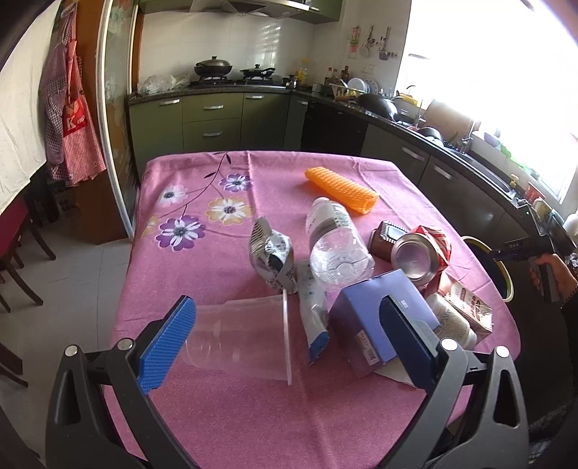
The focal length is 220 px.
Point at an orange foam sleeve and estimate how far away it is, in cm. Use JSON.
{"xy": [341, 189], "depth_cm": 38.0}
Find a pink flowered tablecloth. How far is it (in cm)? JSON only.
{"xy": [202, 253], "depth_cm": 26.3}
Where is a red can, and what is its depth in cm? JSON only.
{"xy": [423, 253], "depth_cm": 21.7}
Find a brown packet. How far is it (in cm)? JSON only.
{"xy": [387, 238], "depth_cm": 29.0}
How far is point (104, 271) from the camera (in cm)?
93.9
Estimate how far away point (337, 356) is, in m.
0.187
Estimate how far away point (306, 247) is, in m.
0.296
